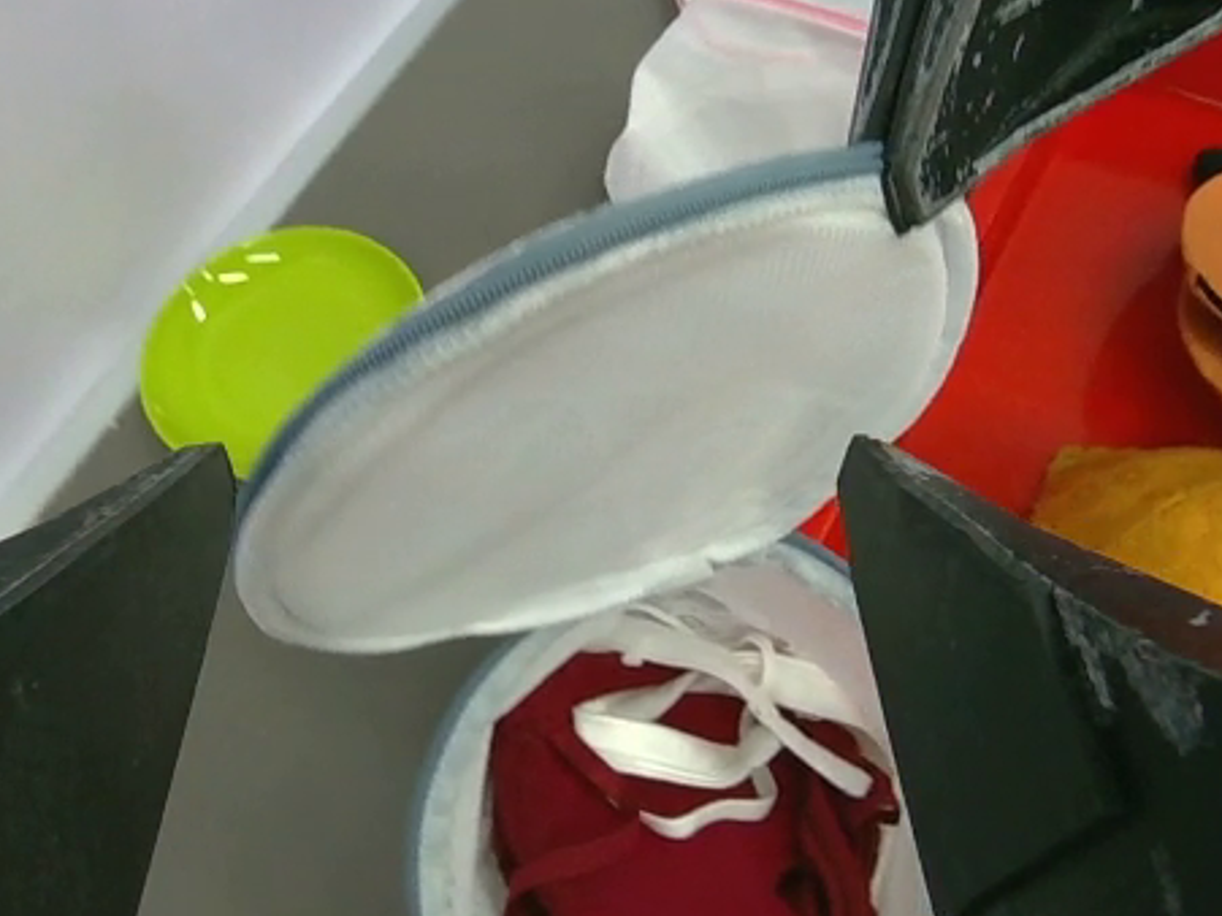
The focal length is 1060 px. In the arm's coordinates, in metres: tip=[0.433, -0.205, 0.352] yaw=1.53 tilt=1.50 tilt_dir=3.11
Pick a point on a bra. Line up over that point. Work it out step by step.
Bra: pixel (686, 836)
Going straight down, the gripper lands at: (639, 821)
Offset right in the image ≈ 0.015 m
Offset up in the image ≈ -0.003 m
Image right, in the arm's axes = (cos(yaw), sin(yaw)) = (cos(1.53), sin(1.53)) = (0.041, 0.999)
Image up, in the arm's axes = (-sin(yaw), cos(yaw)) = (-0.999, 0.041)
Move = offset right · image right + offset up · image up = 0.015 · (0.041, 0.999) + (-0.003) · (-0.999, 0.041) = (0.004, 0.015) m
Target = tip + move = (0.433, -0.205) + (0.004, 0.015) = (0.437, -0.190) m
Distance to move = √(0.004² + 0.015²) = 0.016 m
Already lined up (within 0.02 m)? 0.016 < 0.02, so yes
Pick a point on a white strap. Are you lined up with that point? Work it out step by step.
White strap: pixel (757, 681)
Going straight down, the gripper lands at: (639, 821)
Offset right in the image ≈ 0.041 m
Offset up in the image ≈ 0.041 m
Image right, in the arm's axes = (cos(yaw), sin(yaw)) = (cos(1.53), sin(1.53)) = (0.041, 0.999)
Image up, in the arm's axes = (-sin(yaw), cos(yaw)) = (-0.999, 0.041)
Move = offset right · image right + offset up · image up = 0.041 · (0.041, 0.999) + 0.041 · (-0.999, 0.041) = (-0.039, 0.043) m
Target = tip + move = (0.433, -0.205) + (-0.039, 0.043) = (0.394, -0.162) m
Distance to move = √((-0.039)² + 0.043²) = 0.058 m
Lined up (within 0.02 m)? 0.058 ≥ 0.02, so no
